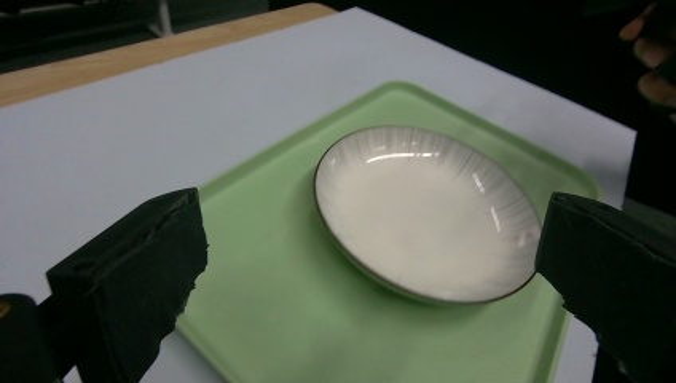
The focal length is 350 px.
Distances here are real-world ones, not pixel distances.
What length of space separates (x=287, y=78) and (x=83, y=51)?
1.589 m

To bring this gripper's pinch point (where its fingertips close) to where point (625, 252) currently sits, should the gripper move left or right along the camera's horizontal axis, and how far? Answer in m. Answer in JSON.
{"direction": "right", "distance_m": 0.044}

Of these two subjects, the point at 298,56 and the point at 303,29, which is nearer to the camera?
the point at 298,56

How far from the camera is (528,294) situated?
0.264m

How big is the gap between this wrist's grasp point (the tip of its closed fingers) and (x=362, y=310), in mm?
139

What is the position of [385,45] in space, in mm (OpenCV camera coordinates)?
(76, -237, 559)

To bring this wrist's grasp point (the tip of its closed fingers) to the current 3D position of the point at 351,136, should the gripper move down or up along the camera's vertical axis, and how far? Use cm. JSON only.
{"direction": "up", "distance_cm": 5.7}

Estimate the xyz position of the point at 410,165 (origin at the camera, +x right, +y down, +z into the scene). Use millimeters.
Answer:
(70, -26, 334)

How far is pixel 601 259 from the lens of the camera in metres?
0.069

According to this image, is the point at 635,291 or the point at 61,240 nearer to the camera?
the point at 635,291

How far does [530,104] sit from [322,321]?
1.473ft

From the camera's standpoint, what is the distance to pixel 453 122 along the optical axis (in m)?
0.422

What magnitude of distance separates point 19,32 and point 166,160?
1.877m

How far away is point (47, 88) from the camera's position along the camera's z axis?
0.365m

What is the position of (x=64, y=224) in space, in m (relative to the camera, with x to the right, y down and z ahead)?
(-0.193, 0.023, 0.242)

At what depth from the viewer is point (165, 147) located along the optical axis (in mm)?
311

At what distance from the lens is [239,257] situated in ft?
0.797

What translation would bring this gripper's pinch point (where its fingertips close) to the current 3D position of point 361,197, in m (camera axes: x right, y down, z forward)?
(0.010, -0.003, 0.182)

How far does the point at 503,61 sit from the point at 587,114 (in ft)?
1.545

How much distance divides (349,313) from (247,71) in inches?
12.91

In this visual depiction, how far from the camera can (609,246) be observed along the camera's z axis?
6.8 cm

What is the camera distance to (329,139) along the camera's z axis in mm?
356

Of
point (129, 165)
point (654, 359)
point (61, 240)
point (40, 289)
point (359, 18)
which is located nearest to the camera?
point (654, 359)

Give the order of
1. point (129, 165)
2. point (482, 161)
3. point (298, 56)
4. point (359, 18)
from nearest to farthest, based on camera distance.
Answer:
point (129, 165) < point (482, 161) < point (298, 56) < point (359, 18)

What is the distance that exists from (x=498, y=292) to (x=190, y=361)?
7.79 inches

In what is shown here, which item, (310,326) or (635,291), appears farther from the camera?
(310,326)

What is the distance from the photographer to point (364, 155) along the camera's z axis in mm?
320
